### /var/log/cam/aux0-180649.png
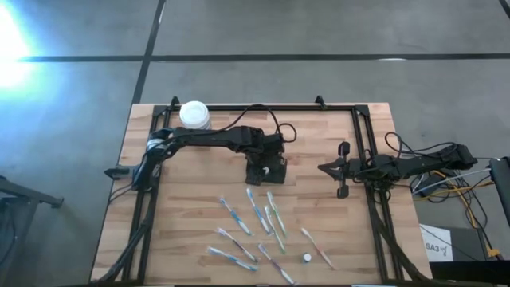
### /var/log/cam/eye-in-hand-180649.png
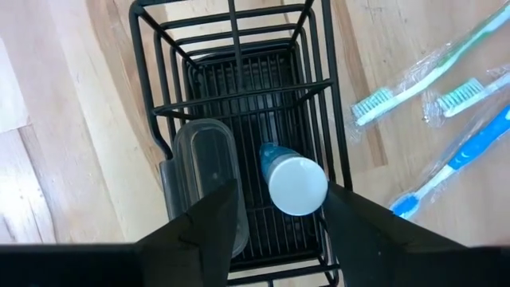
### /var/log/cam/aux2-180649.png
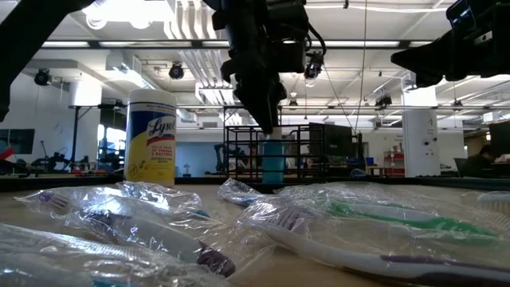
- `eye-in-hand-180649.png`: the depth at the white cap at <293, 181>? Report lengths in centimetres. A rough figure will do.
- About 10cm from the camera.
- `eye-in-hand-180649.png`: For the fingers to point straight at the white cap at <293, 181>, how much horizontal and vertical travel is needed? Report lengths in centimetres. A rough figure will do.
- Shift 0cm to the right and 1cm up.
